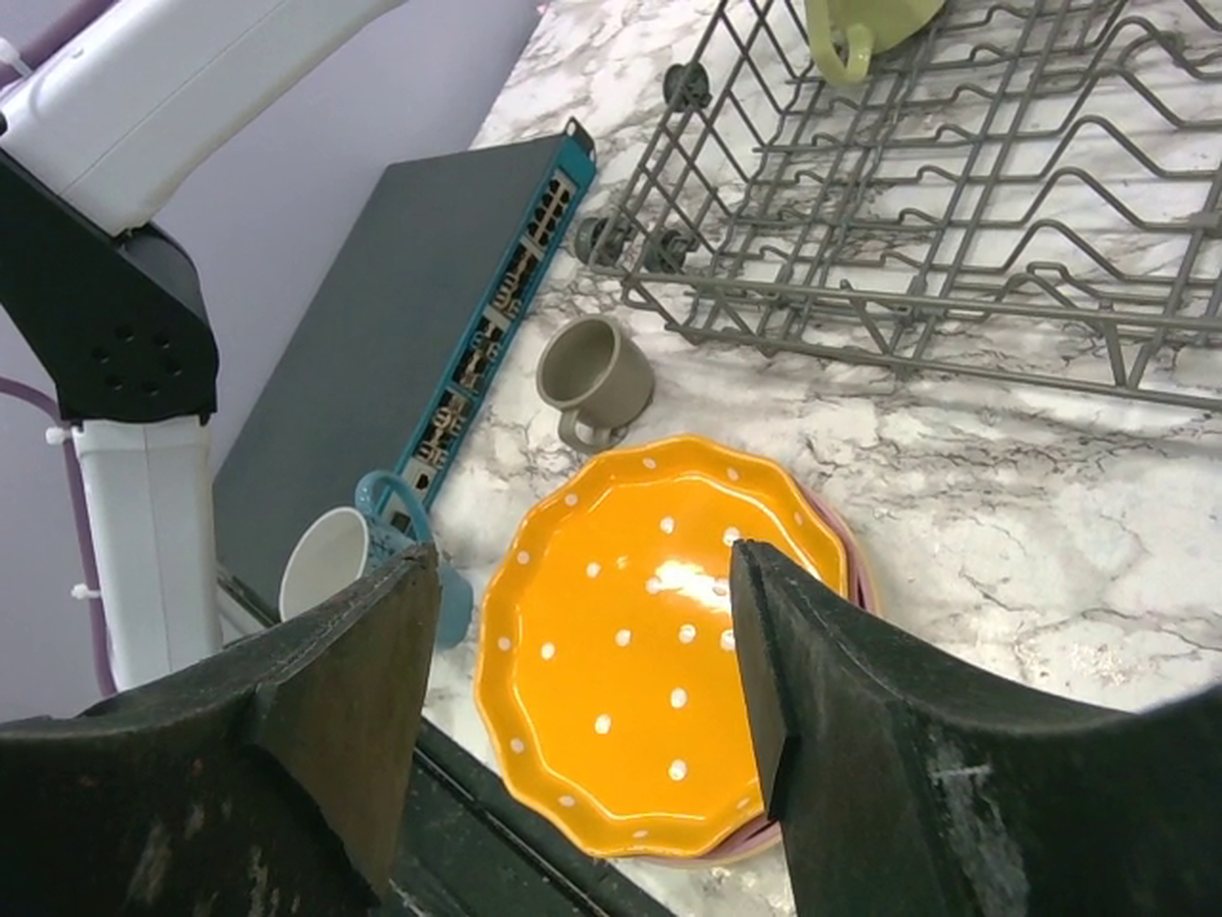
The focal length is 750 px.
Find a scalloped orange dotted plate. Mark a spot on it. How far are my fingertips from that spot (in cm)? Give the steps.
Where the fingertips would meet: pixel (587, 562), depth ≈ 14.9 cm
Scalloped orange dotted plate: pixel (650, 688), depth ≈ 35.3 cm
Forward = object depth − fingertip depth = 35.3 − 14.9 = 20.4 cm
Right of the fingertips ≈ 2.1 cm
Down from the fingertips ≈ 8.6 cm
Distance = √(forward² + right² + down²) = √(20.4² + 2.1² + 8.6²) = 22.2 cm
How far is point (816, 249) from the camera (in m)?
0.463
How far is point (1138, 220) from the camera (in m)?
0.352
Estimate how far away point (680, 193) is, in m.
0.567
